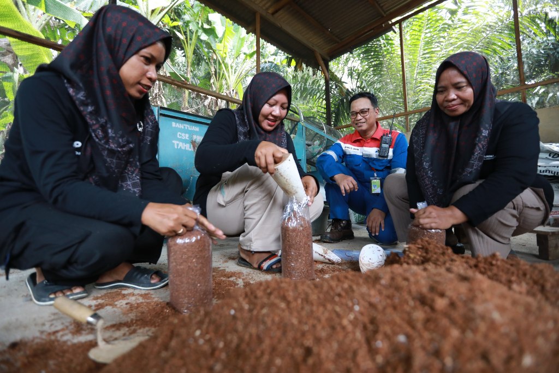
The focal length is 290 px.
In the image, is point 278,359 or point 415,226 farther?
point 415,226

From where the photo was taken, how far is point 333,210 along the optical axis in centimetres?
295

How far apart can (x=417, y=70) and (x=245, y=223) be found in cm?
633

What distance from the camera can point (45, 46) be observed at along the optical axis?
103 inches

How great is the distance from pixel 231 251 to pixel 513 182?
193 cm

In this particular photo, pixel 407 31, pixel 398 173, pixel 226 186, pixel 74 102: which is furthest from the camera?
pixel 407 31

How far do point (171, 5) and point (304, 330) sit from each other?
26.2ft

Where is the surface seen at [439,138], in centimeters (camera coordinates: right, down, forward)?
(103, -31, 187)

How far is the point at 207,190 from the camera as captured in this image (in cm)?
199

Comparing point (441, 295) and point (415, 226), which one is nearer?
point (441, 295)

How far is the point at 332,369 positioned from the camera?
1.63 ft

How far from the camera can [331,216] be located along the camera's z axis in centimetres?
305

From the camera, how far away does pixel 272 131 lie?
6.73 feet

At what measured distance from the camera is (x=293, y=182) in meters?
1.43

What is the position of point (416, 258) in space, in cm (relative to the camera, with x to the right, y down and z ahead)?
(54, 28, 114)

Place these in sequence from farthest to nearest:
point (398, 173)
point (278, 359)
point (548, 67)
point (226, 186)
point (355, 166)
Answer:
point (548, 67) → point (355, 166) → point (398, 173) → point (226, 186) → point (278, 359)

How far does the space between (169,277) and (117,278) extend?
589mm

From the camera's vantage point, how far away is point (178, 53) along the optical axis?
983 centimetres

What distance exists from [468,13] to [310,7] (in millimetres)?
3331

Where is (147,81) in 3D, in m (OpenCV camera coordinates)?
(-0.65, -0.52, 1.43)

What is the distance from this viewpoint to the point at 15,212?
1.22 m

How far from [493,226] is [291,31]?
473 centimetres
